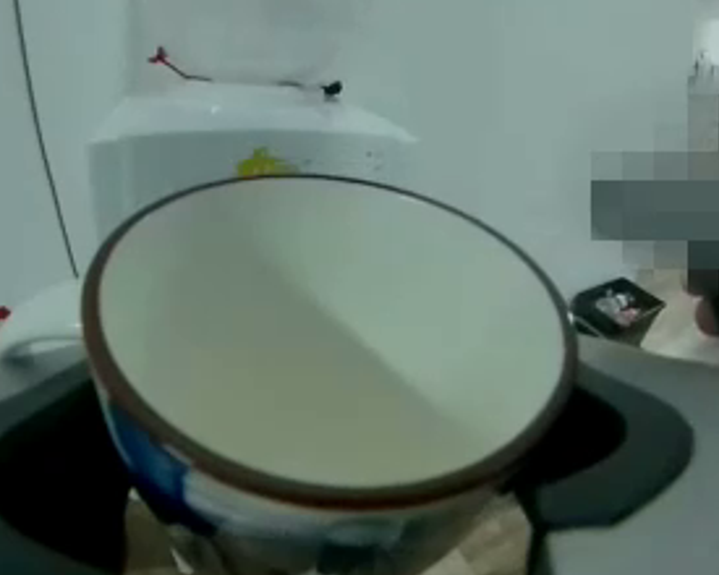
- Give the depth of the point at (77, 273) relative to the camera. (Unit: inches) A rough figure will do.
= 21
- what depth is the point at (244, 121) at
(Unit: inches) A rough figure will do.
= 11
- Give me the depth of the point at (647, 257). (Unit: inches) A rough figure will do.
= 54
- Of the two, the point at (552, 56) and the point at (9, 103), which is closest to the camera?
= point at (9, 103)
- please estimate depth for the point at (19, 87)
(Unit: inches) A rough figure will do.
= 14
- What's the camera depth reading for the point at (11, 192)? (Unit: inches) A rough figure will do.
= 17
